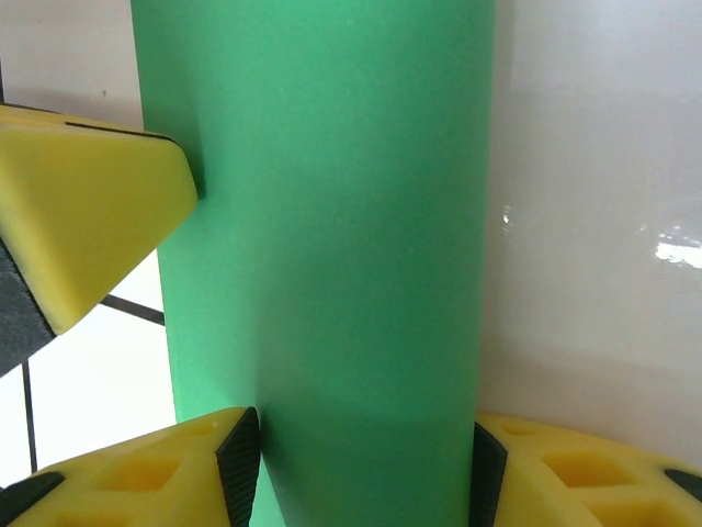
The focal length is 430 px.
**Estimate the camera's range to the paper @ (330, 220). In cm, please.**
6.7

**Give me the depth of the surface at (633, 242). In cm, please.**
6.9

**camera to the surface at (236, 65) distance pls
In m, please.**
0.074

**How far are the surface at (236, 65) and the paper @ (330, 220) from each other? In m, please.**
0.033

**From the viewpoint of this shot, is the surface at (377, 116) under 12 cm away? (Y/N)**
Y

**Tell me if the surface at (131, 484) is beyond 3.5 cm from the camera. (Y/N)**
Y

